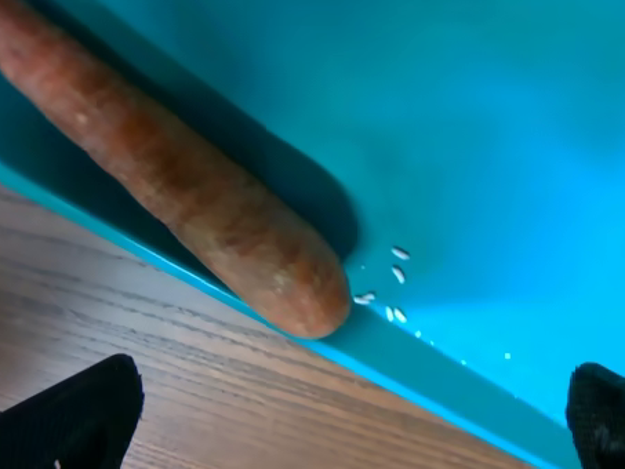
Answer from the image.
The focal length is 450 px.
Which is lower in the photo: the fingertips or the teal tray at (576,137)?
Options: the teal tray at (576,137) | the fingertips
the fingertips
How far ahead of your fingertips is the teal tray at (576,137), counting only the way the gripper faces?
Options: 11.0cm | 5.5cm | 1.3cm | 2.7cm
5.5cm
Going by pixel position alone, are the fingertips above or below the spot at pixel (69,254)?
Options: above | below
below
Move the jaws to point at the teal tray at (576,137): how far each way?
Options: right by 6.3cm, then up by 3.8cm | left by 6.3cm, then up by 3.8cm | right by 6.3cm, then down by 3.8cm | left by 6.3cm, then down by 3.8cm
right by 6.3cm, then up by 3.8cm
